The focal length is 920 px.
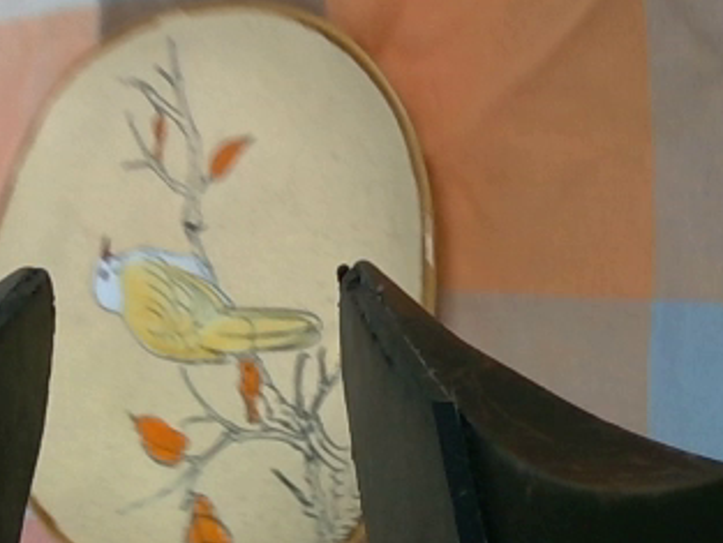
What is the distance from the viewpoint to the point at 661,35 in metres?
0.233

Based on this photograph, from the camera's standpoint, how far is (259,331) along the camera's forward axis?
298 mm

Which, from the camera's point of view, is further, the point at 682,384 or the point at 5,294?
the point at 682,384

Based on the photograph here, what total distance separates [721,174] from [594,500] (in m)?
0.192

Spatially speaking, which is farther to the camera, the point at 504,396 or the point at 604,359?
the point at 604,359

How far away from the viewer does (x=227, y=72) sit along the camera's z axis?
0.307 m

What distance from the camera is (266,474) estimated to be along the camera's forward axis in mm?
291

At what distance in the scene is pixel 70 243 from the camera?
34.5cm

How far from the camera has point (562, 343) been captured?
249mm

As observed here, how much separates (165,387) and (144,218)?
0.201ft

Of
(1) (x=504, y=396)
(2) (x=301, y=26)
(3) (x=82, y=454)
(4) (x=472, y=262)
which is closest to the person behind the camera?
(1) (x=504, y=396)

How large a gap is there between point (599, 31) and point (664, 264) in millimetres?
61

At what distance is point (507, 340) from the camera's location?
256mm

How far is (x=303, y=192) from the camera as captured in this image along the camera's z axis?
29.2 centimetres

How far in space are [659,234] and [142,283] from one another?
17.7 cm

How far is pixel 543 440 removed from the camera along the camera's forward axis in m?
0.085

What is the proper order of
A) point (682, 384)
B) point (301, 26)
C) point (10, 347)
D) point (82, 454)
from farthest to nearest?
point (82, 454)
point (301, 26)
point (682, 384)
point (10, 347)

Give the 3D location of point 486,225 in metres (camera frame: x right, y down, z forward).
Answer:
(0.034, -0.013, 0.259)

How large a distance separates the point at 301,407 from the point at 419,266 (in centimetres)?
6.3

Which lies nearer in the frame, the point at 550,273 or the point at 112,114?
the point at 550,273

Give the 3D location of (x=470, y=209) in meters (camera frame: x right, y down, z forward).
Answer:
(0.029, -0.018, 0.261)

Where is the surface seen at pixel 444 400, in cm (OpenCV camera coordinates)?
(0.8, 1.3, 9.5)

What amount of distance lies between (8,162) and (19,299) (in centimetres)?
26.0
